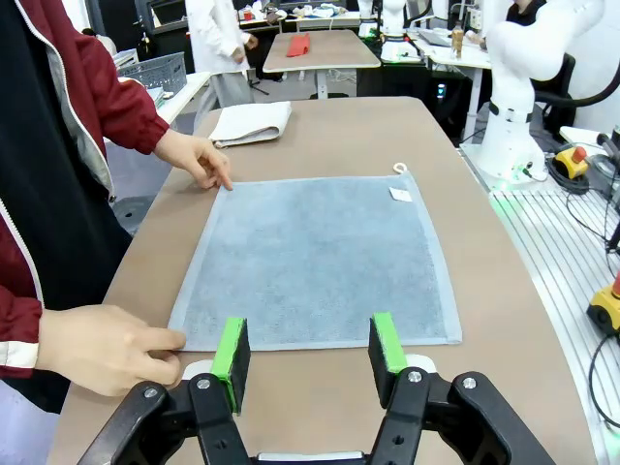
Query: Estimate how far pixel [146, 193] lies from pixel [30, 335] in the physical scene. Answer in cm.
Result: 233.4 cm.
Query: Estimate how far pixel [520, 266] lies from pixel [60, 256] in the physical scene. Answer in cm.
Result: 62.3 cm.
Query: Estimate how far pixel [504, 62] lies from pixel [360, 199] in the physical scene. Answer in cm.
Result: 50.5 cm.
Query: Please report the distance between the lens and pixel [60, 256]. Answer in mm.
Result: 381 mm.
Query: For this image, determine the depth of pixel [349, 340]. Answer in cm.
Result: 37.3 cm.
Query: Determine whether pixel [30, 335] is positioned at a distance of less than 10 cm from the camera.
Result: No.
